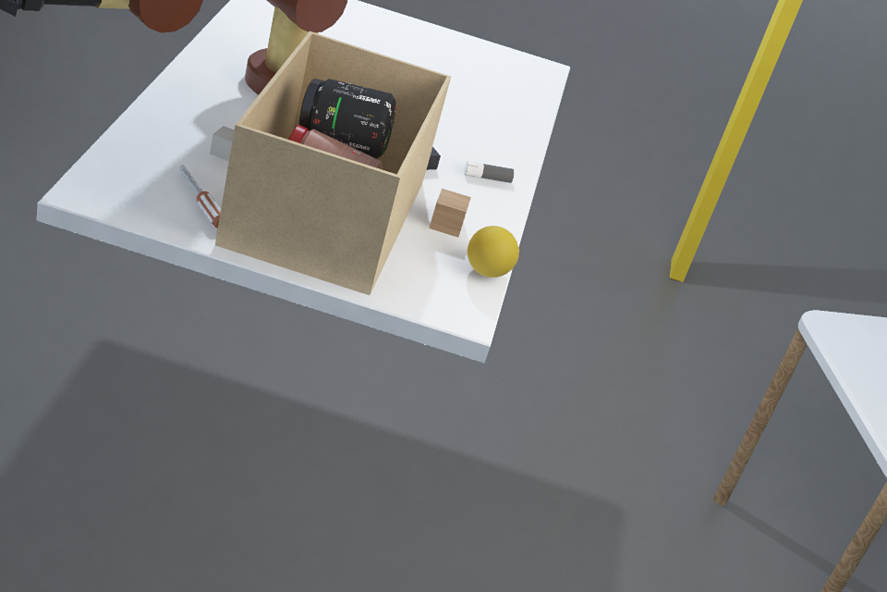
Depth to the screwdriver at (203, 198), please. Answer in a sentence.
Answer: From the lens, the screwdriver at (203, 198) is about 1.63 m away.
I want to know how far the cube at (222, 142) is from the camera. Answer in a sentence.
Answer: The range from the camera to the cube at (222, 142) is 1.74 m.
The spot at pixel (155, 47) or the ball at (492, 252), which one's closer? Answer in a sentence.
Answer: In the comparison between the ball at (492, 252) and the spot at pixel (155, 47), the closer to the camera is the ball at (492, 252).
